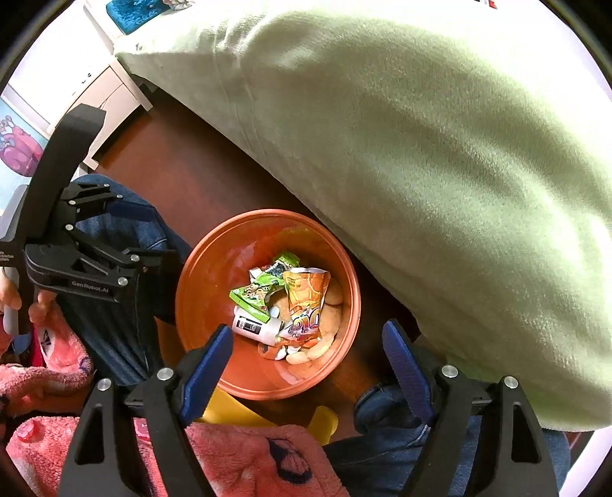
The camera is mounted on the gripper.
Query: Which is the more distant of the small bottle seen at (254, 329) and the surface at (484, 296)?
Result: small bottle seen at (254, 329)
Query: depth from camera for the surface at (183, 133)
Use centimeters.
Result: 76
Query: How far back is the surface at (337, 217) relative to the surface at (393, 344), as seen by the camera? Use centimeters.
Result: 13
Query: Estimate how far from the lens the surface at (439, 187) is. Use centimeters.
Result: 10
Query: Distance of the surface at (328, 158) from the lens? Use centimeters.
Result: 17
